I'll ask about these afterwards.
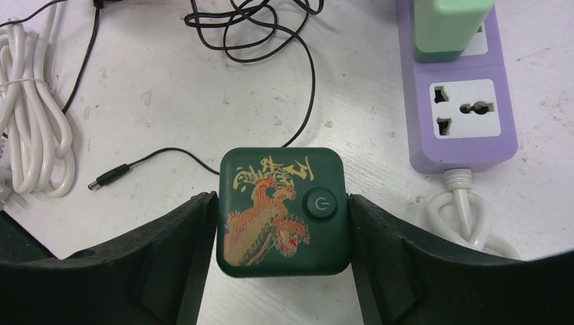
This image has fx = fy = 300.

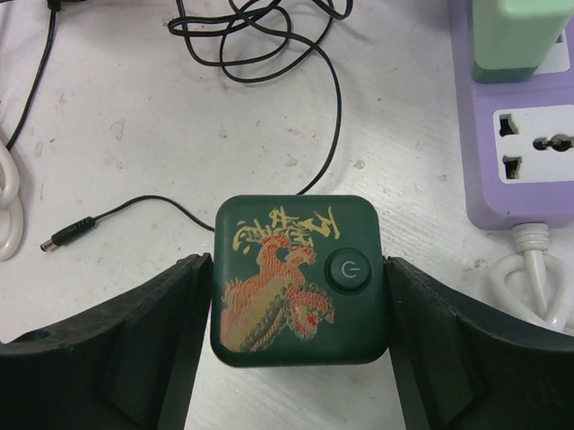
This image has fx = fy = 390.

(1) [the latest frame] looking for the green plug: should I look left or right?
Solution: right
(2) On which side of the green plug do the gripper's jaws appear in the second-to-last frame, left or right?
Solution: left
